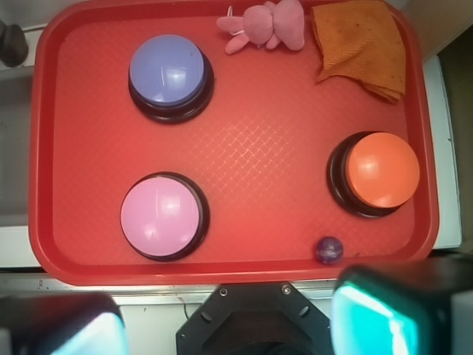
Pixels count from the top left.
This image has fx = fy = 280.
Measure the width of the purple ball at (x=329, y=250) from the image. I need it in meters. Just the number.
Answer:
0.026
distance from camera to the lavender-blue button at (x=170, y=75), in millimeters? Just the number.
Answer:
249
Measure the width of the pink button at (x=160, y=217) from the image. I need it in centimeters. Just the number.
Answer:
6.5
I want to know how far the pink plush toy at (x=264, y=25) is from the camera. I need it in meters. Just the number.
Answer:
0.268
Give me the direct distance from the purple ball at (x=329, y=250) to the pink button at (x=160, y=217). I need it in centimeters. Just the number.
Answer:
15.1
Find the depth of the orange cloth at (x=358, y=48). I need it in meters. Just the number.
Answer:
0.259
